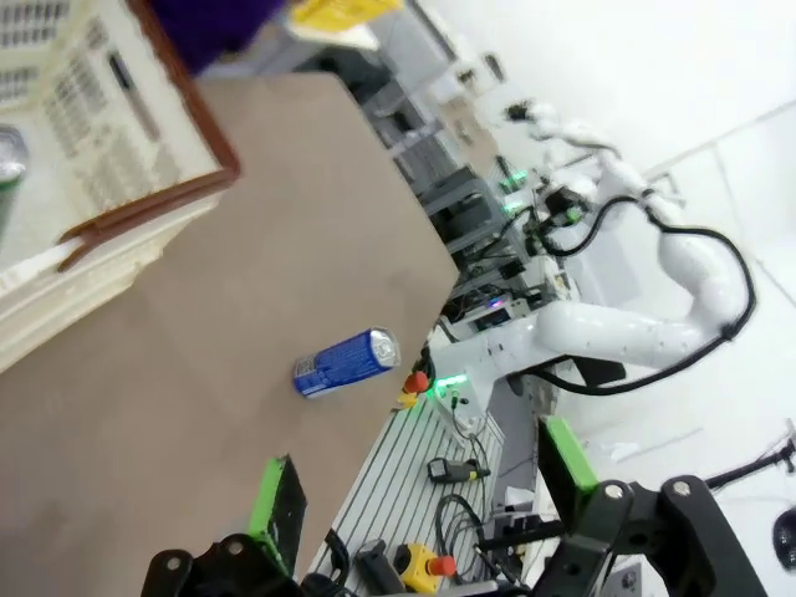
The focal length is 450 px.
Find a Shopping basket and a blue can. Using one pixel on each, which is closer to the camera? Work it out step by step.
Shopping basket: pixel (113, 138), depth: about 30.8 cm
Blue can: pixel (346, 361), depth: about 48.4 cm
Compare the depths: 30.8 < 48.4
Closer to the camera: Shopping basket
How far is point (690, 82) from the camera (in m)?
3.24
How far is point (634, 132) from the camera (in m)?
3.71
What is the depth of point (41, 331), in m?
0.26
